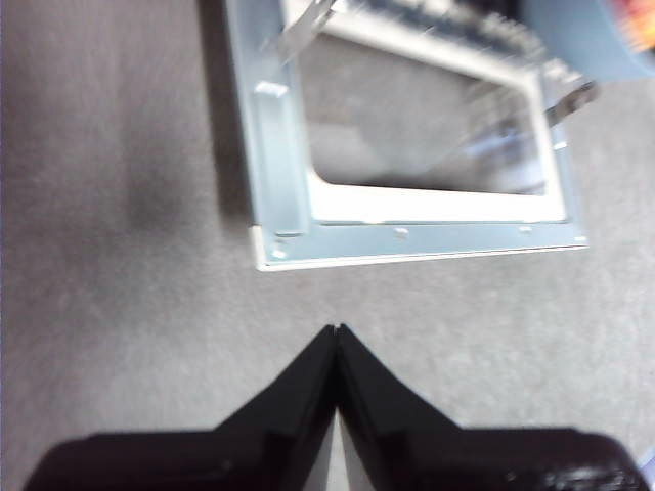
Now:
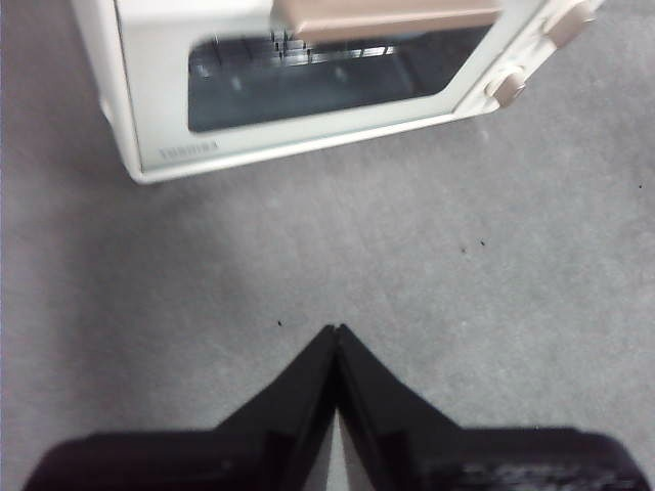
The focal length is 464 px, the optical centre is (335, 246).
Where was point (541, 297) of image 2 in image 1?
[557, 287]
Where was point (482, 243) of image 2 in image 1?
hidden
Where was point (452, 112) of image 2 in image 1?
hidden
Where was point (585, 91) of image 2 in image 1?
[621, 101]
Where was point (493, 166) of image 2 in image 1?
hidden
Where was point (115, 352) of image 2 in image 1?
[106, 186]
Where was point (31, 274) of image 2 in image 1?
out of view
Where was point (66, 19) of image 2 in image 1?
out of view
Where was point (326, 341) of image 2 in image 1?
on the gripper
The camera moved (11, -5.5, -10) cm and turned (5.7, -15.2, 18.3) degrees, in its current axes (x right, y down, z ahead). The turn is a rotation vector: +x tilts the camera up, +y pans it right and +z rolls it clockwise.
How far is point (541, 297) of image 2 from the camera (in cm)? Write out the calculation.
Match in image 1: (557, 287)
Lens distortion: small
With the camera's turn undone = (557, 287) rotated by (-5.7, 15.2, -18.3) degrees = (746, 237)
Parallax in x = 746 − 541 = 205 px
Pixels from centre = 746 − 335 = 411 px
Depth = (focal length × move right − pixels from centre × move ahead) / parallax = (464 × 11 − 411 × (-10)) / 205 = (5104 − (-4110)) / 205 = 9214 / 205 = 44.9 cm
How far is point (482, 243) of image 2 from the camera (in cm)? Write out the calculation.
Match in image 1: hidden, so can't triangulate
Depth ≈ 45.7 cm
